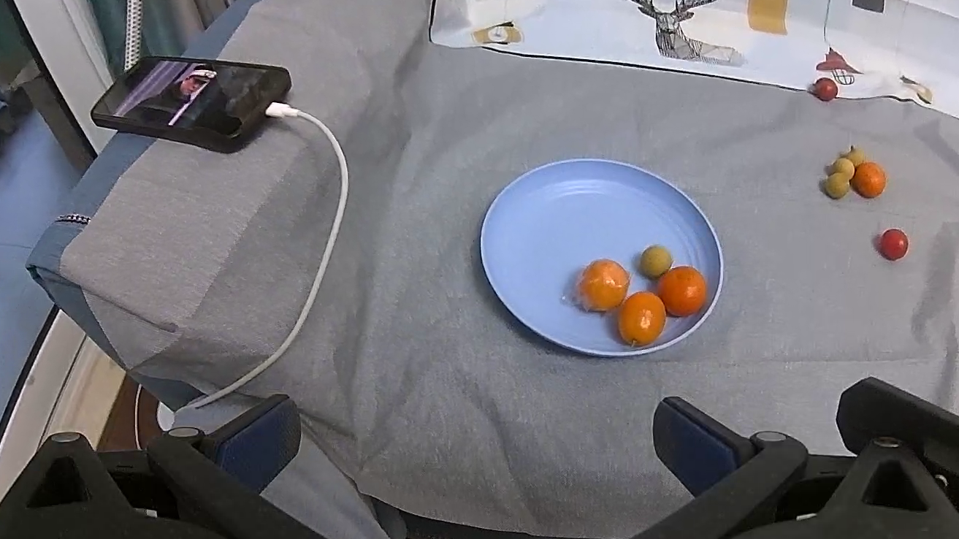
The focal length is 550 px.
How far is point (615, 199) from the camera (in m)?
0.469
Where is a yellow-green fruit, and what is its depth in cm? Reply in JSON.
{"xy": [656, 261], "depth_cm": 41.1}
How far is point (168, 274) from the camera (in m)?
0.261
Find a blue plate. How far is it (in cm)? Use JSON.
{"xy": [567, 215], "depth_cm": 46.1}
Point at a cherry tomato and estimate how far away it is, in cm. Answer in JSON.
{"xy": [891, 245], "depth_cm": 41.8}
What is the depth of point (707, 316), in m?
0.402
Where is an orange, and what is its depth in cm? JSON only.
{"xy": [680, 291], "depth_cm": 38.6}
